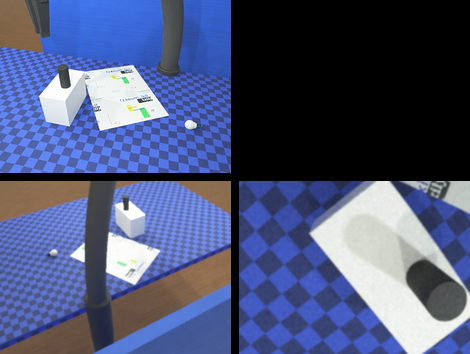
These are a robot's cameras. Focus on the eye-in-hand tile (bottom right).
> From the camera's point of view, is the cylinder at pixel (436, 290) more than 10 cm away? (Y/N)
Y
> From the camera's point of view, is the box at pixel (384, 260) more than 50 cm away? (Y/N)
N
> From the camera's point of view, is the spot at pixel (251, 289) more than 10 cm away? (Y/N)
Y
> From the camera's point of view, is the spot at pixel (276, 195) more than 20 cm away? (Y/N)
Y
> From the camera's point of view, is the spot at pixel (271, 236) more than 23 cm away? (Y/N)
Y
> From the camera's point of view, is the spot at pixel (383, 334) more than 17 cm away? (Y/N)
Y
